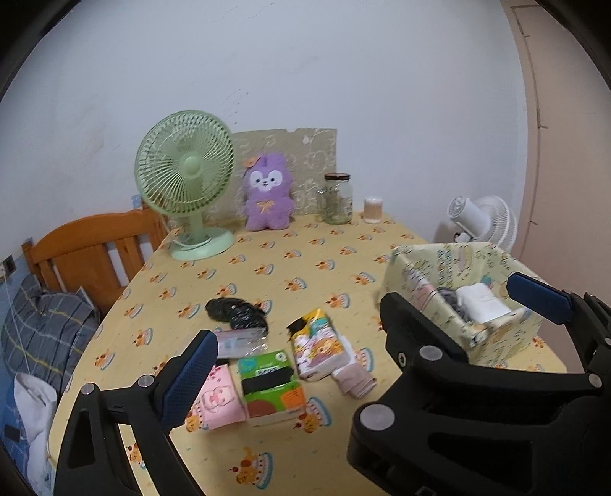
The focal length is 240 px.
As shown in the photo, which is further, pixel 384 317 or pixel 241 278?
pixel 241 278

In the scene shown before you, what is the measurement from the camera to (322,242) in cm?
54.4

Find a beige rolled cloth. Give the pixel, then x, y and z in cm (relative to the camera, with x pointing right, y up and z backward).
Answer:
(353,377), at (4.4, -10.8, -21.0)

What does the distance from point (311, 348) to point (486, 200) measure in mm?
875

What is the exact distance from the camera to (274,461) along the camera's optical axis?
147 mm

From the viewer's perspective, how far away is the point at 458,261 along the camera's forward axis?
293mm

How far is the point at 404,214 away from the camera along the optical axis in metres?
0.80

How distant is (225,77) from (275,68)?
149mm

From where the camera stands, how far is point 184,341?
0.27 m

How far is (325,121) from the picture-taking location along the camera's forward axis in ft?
2.00

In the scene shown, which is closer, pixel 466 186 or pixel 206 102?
pixel 206 102

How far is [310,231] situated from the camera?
615 mm

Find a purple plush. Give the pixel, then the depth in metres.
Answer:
(267,198), 0.593 metres

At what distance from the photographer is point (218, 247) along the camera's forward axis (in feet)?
1.70

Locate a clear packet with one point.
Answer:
(240, 341)

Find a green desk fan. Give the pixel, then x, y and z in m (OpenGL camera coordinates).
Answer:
(187, 179), at (-0.222, 0.162, -0.373)

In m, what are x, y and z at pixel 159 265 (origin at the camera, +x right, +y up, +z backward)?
(-0.344, 0.003, -0.468)

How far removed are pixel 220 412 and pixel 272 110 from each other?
0.71 m

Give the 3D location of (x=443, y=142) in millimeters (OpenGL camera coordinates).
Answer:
(508, 466, -680)

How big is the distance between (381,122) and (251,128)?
0.41m

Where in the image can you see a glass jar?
(338, 198)

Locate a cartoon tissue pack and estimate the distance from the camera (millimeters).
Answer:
(319, 345), 227 millimeters
